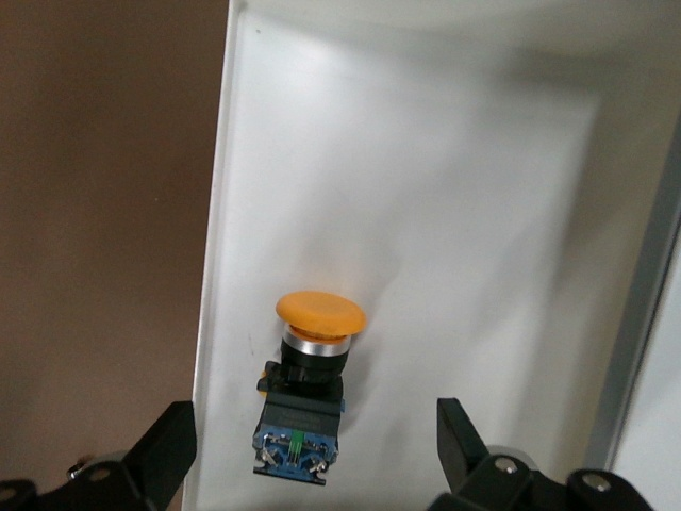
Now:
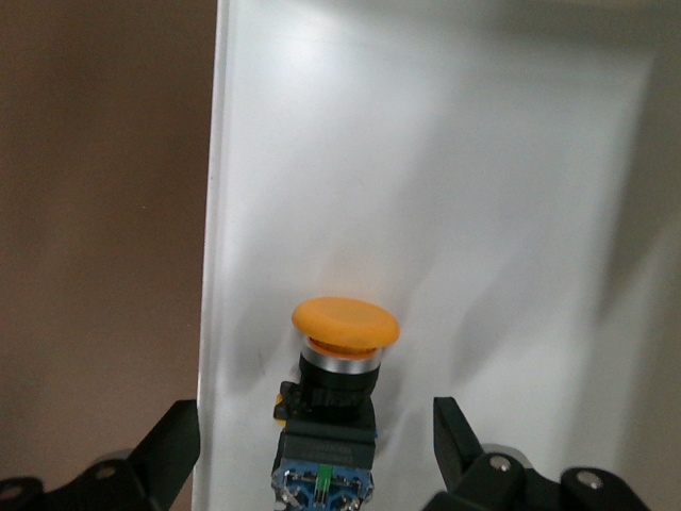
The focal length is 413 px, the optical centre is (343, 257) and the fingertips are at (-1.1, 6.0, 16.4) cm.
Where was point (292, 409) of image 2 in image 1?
[273, 383]
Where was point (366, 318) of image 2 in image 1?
[339, 310]
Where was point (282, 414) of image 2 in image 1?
[264, 387]
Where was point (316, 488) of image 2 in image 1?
[290, 450]
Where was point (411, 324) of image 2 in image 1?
[378, 317]
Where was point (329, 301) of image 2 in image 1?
[308, 295]
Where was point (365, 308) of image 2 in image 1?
[339, 301]
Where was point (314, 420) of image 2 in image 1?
[290, 393]
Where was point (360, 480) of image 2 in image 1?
[326, 446]
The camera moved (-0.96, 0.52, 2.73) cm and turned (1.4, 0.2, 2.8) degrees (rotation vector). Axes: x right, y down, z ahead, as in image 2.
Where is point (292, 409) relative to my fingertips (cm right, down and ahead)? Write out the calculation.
Same point in image 1: (273, 383)
Lens distortion: small
Without the rotation = (273, 383) rotated by (-1.4, -0.2, -2.8) degrees = (277, 398)
Parallax in x = 277 - 292 = -15 px
Pixels from centre = 277 - 343 = -66 px
Depth = (focal length * move right - pixels from centre * move ahead) / parallax = (413 * (-0.96) - (-66) * 2.73) / (-15) = (-396.48 - (-180.18)) / (-15) = -216.3 / (-15) = 14.4 cm
Right of the camera = (x - centre x) * depth / focal length = (292 - 343) * 14.4 / 413 = -1.8 cm
Down from the camera = (y - centre y) * depth / focal length = (409 - 257) * 14.4 / 413 = 5.3 cm
From the fingertips = (right, down, depth) - fingertips = (-1.8, 5.3, 14.4) - (-1.1, 6.0, 16.4) = (-0.7, -0.7, -2.0) cm
Between the fingers? yes
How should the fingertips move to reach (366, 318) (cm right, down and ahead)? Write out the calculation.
Same point in image 1: (339, 310)
Lens distortion: small
Without the rotation = (339, 310) rotated by (-1.4, -0.2, -2.8) degrees = (340, 320)
Parallax in x = 340 - 366 = -26 px
Pixels from centre = 340 - 343 = -3 px
Depth = (focal length * move right - pixels from centre * move ahead) / parallax = (413 * (-0.96) - (-3) * 2.73) / (-26) = (-396.48 - (-8.19)) / (-26) = -388.29 / (-26) = 14.9 cm
Right of the camera = (x - centre x) * depth / focal length = (366 - 343) * 14.9 / 413 = 0.8 cm
Down from the camera = (y - centre y) * depth / focal length = (318 - 257) * 14.9 / 413 = 2.2 cm
From the fingertips = (right, down, depth) - fingertips = (0.8, 2.2, 14.9) - (-1.1, 6.0, 16.4) = (1.9, -3.8, -1.5) cm
Between the fingers? no
